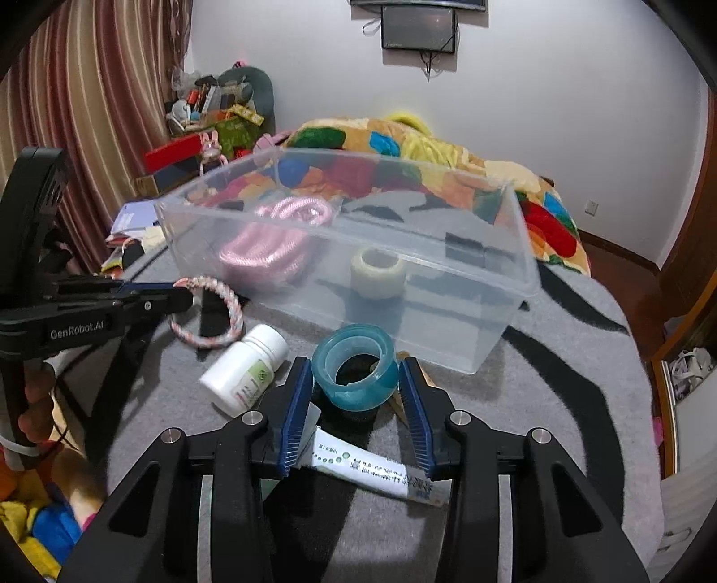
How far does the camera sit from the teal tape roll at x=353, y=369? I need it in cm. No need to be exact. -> 14
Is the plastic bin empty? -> No, it isn't.
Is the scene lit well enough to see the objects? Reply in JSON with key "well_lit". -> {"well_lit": true}
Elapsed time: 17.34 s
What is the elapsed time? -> The elapsed time is 17.34 s.
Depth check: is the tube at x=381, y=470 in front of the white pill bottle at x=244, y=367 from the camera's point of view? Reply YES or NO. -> YES
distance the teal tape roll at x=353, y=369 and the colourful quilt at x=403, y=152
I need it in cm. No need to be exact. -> 75
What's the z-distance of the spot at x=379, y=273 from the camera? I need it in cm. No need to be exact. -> 13
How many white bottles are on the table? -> There is one white bottle on the table.
